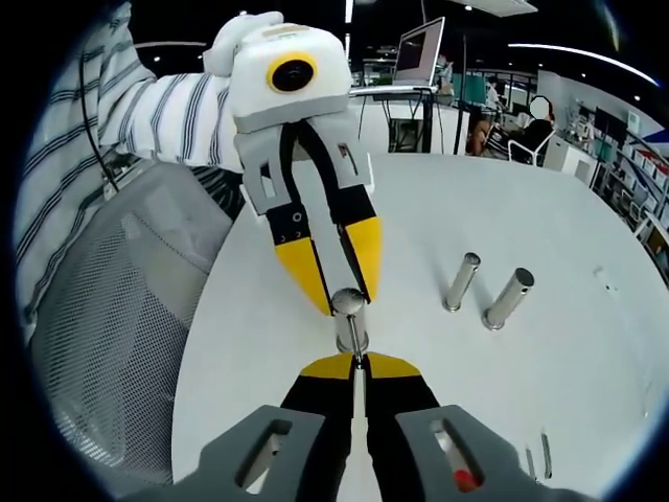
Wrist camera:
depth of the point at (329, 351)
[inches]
Roughly 6.7 in.
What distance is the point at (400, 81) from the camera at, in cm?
Roughly 58.5 cm.
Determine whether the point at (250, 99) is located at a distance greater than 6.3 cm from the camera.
Yes.
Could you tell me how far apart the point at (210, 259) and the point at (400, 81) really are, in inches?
Roughly 31.3 in.
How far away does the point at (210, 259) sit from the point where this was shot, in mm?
Roughly 275 mm.
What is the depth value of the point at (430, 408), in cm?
Roughly 5.8 cm.
